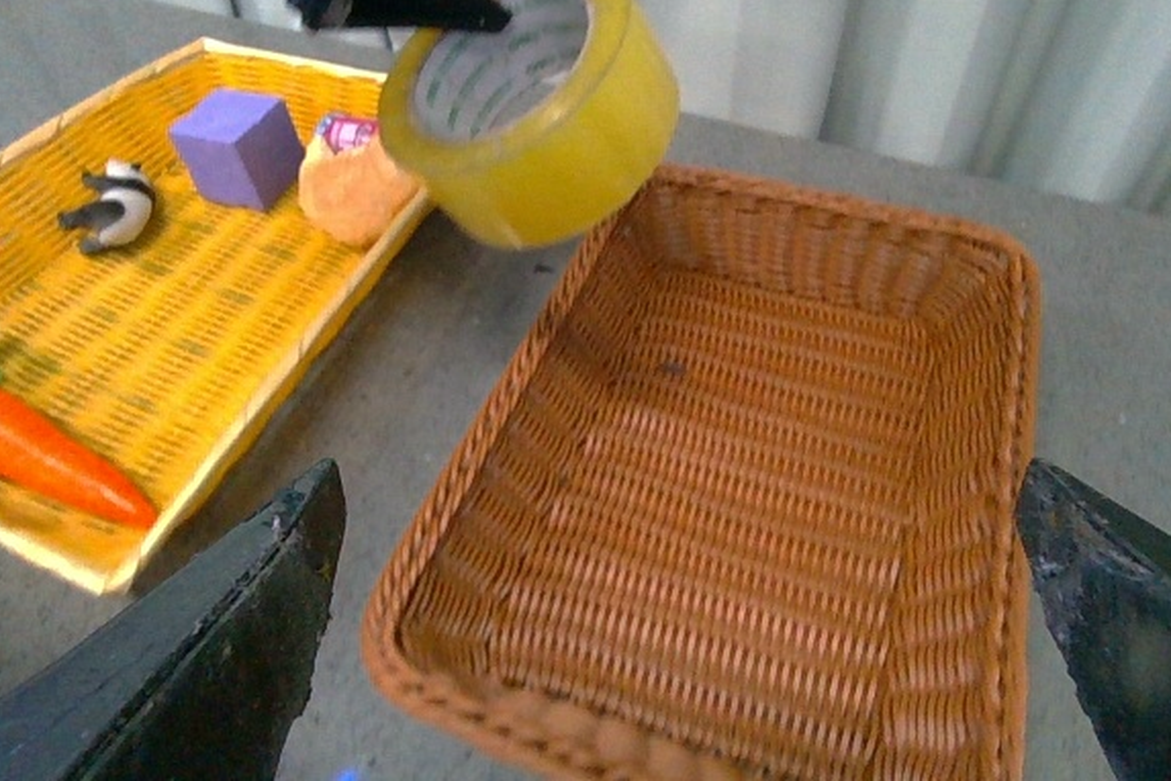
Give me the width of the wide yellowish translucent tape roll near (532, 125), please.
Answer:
The wide yellowish translucent tape roll near (532, 125): about 10.6 cm.
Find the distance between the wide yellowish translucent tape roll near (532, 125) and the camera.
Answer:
Maybe 29.7 cm.
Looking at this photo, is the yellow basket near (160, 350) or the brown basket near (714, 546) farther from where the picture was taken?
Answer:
It would be the yellow basket.
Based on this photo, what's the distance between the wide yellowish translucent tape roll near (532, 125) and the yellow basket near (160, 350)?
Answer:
roughly 33.8 cm
